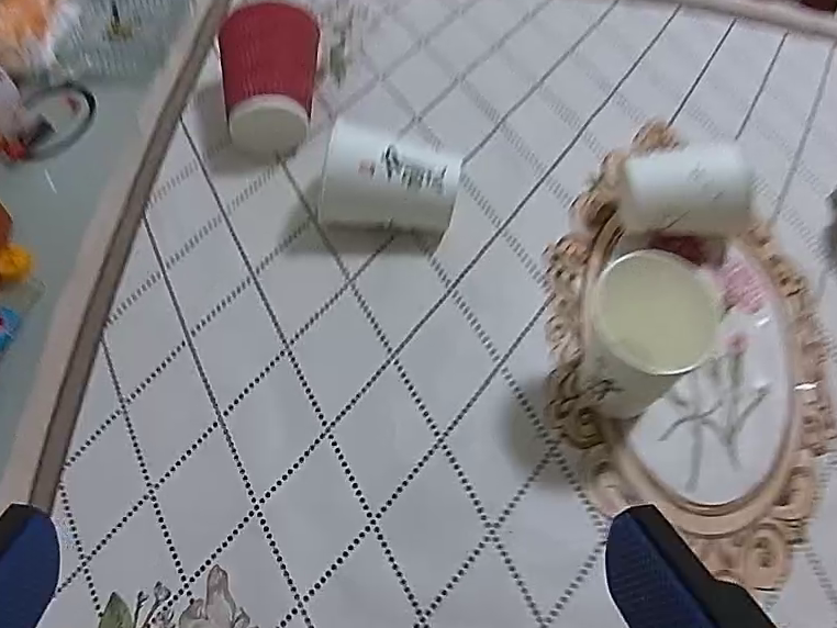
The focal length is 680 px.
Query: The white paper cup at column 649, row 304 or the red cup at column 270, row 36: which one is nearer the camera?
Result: The white paper cup is in front.
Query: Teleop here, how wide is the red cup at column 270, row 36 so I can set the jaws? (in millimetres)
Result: It's about 72 millimetres across.
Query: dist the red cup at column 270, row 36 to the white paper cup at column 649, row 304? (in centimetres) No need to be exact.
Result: I'd say 35 centimetres.
